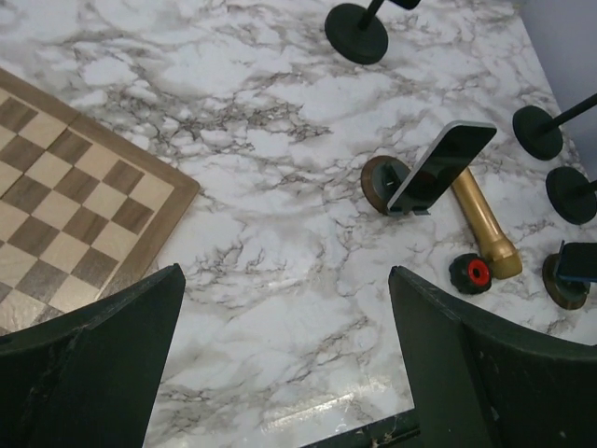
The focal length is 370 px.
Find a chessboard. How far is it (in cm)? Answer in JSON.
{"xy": [91, 205], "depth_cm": 35.9}
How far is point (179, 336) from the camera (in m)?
0.375
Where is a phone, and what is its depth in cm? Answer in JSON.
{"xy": [461, 140], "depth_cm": 39.4}
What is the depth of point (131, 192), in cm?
37.6
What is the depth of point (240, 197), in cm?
44.4
